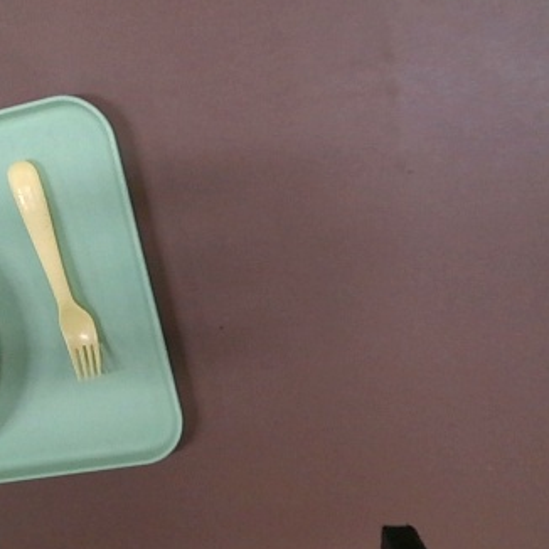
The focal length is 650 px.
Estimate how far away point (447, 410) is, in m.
0.45
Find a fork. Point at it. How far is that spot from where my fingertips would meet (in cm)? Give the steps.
Where the fingertips would meet: at (190, 536), depth ≈ 16.4 cm
Fork: at (78, 325), depth ≈ 46.8 cm
Forward = object depth - fingertip depth = 46.8 - 16.4 = 30.4 cm
Right of the fingertips ≈ -10.0 cm
Down from the fingertips ≈ -4.1 cm
Total distance = √(forward² + right² + down²) = √(30.4² + (-10.0)² + (-4.1)²) = 32.3 cm
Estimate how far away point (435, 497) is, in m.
0.47
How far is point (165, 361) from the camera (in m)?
0.47
